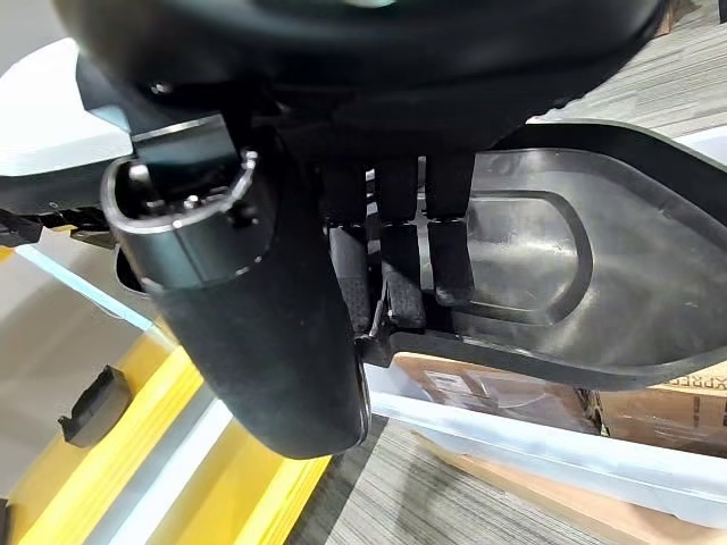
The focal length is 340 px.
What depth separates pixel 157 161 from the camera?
0.181ft

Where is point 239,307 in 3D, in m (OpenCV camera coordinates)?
(-0.022, 0.005, 0.061)

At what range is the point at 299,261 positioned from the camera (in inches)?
2.58

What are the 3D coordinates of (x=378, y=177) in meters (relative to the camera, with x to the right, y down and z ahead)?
(0.006, -0.035, 0.115)

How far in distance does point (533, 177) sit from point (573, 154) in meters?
0.030

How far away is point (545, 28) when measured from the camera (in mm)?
44

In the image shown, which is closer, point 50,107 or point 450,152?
point 450,152

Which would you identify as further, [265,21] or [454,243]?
[454,243]

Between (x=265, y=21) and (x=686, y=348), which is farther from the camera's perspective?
(x=686, y=348)

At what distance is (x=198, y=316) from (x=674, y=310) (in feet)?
0.565

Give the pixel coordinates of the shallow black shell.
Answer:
[568,273]

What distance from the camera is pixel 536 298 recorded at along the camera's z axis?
0.487 ft

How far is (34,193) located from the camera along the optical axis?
0.481ft

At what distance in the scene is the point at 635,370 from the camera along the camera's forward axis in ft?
0.379

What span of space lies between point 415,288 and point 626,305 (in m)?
0.094

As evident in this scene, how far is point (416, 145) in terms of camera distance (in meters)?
0.078

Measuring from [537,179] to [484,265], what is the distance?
0.068 metres

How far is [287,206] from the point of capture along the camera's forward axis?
6.2 centimetres
